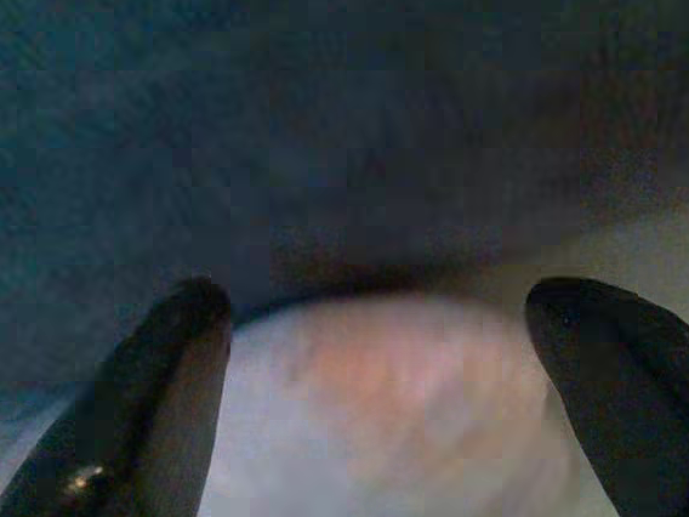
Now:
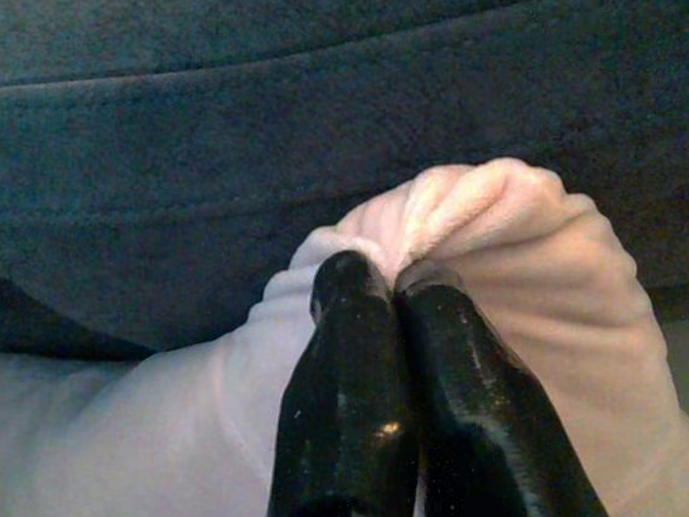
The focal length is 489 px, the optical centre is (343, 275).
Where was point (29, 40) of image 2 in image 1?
out of view
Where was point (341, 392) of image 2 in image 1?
on the gripper
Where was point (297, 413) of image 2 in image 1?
on the gripper
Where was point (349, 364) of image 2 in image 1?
on the gripper
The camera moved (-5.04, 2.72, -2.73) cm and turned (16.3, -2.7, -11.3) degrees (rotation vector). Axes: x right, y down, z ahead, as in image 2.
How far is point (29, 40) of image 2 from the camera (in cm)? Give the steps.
In image 1: out of view, so can't triangulate
Estimated depth ≈ 12.7 cm
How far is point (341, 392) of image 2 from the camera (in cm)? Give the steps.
In image 1: it moves with the camera, so can't triangulate
Estimated depth ≈ 5.9 cm
